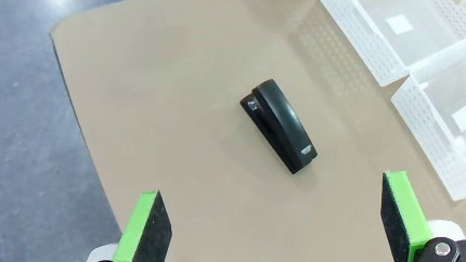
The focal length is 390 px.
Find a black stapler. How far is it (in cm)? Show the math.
Position in the image: (277, 126)
Endpoints: (254, 88), (309, 163)
Apparent size = √((309 − 254)² + (163 − 88)²) = 93 px
Real size ≈ 11.4 cm
Distance = focal length × real size / apparent size = 390 × 11.4 / 93 = 47.8 cm
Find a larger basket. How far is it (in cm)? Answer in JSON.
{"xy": [427, 140], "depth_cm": 53.9}
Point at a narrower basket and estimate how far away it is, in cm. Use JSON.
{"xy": [349, 31], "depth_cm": 61.9}
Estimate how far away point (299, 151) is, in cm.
46.4
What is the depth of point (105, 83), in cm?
48.5
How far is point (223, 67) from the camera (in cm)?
54.4
